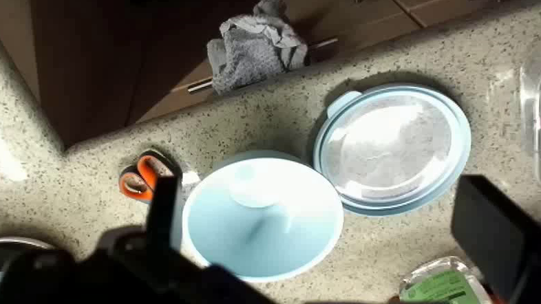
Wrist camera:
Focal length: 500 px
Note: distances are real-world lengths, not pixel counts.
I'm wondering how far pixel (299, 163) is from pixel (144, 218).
240 millimeters

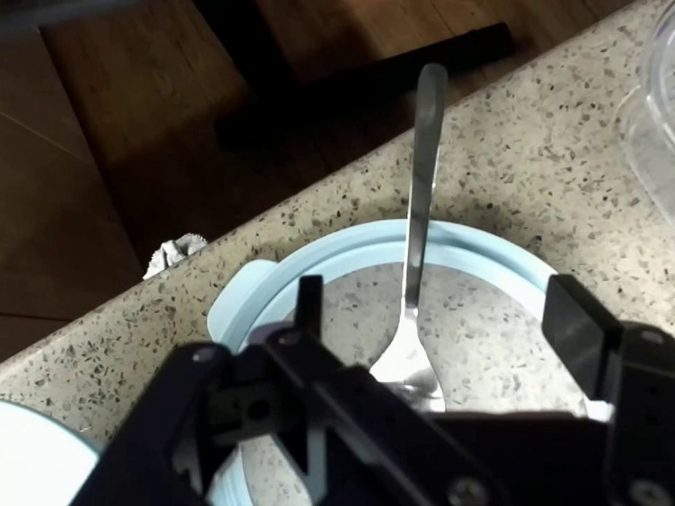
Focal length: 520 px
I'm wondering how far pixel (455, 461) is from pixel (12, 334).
700 millimeters

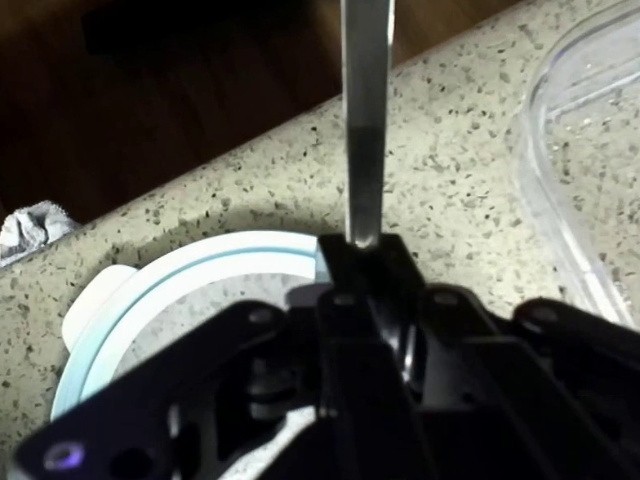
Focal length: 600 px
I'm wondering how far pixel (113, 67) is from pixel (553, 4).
990 millimeters

